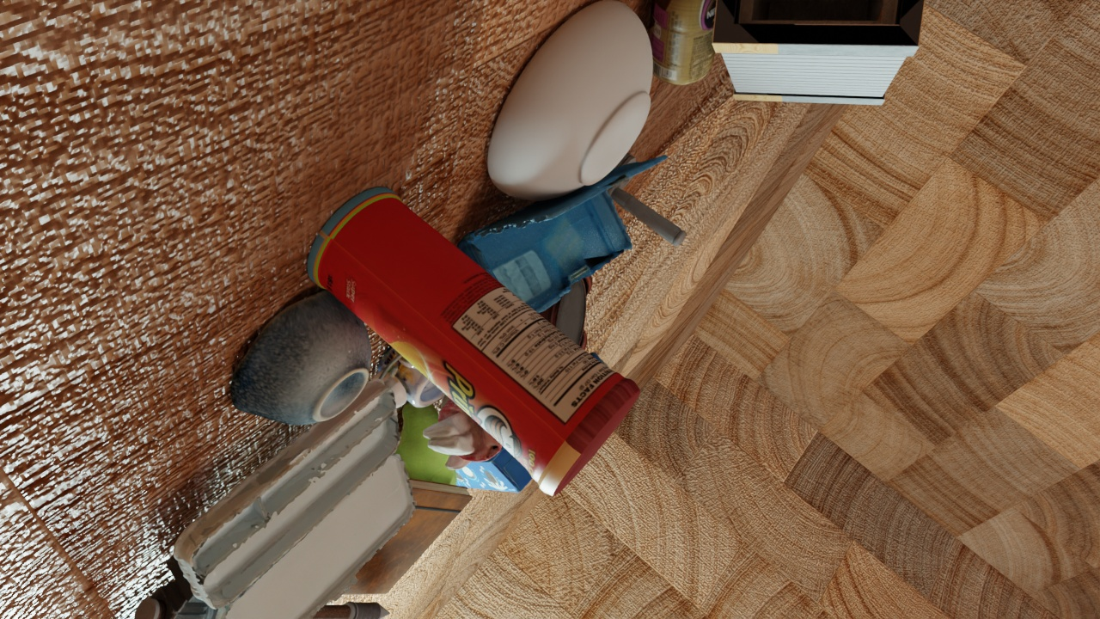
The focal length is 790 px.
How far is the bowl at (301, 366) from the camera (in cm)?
55.3
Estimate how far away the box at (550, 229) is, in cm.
72.6
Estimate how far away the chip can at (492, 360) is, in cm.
50.5
